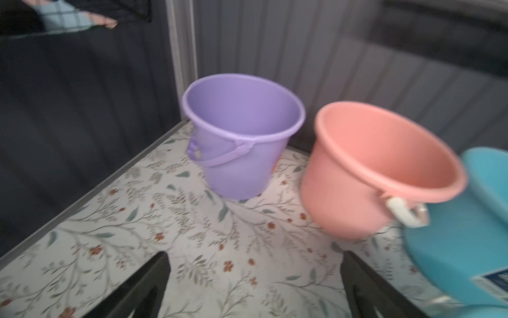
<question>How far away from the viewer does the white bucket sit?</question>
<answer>white bucket not visible</answer>
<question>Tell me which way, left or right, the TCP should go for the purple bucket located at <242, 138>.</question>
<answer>left</answer>
